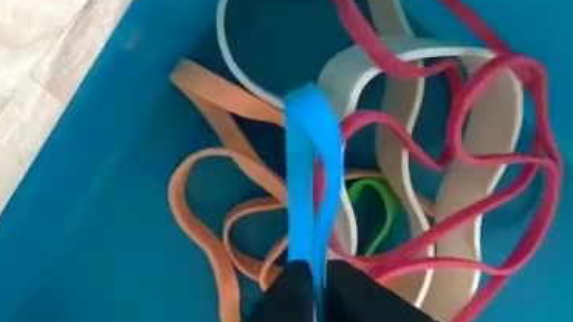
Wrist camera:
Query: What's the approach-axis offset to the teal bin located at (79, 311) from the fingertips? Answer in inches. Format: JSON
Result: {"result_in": 1.5}
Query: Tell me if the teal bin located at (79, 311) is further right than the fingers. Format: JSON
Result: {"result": false}
